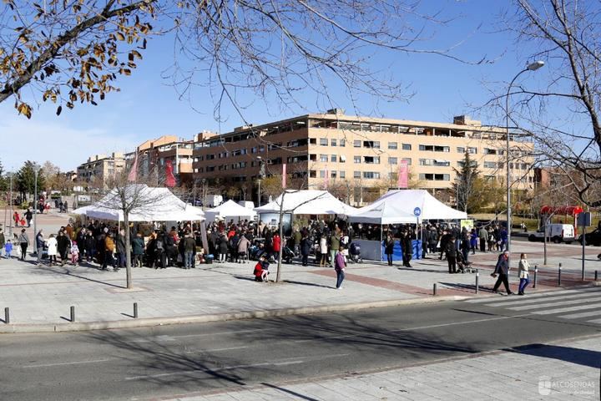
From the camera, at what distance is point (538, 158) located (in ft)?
29.3

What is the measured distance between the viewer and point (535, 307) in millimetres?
17141

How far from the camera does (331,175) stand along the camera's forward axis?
256 feet

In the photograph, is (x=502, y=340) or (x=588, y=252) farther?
(x=588, y=252)

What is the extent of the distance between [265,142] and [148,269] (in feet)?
64.6

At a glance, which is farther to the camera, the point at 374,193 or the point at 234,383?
the point at 374,193

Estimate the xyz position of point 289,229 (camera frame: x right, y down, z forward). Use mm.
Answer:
(-705, 1802, 36938)

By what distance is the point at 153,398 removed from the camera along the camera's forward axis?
25.2 feet

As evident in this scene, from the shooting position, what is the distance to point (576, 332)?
516 inches

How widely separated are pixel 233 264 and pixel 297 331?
47.3ft

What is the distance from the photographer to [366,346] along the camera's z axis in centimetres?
1163

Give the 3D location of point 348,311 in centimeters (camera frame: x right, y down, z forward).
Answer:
(136, 314, 1673)

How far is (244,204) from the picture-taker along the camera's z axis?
5500 cm

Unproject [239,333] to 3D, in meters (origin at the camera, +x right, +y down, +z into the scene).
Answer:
(-1.34, 2.94, 13.02)

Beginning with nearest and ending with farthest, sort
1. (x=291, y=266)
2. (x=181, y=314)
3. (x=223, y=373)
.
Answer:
(x=223, y=373) < (x=181, y=314) < (x=291, y=266)

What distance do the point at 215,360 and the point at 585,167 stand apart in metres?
6.80

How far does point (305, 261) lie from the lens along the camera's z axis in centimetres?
2791

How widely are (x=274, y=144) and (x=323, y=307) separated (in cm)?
1101

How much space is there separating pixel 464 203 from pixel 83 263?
1773 inches

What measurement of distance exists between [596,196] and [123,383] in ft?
30.0

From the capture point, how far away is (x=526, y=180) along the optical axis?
976cm

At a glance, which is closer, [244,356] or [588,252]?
[244,356]

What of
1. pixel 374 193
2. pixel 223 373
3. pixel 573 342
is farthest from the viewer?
pixel 374 193
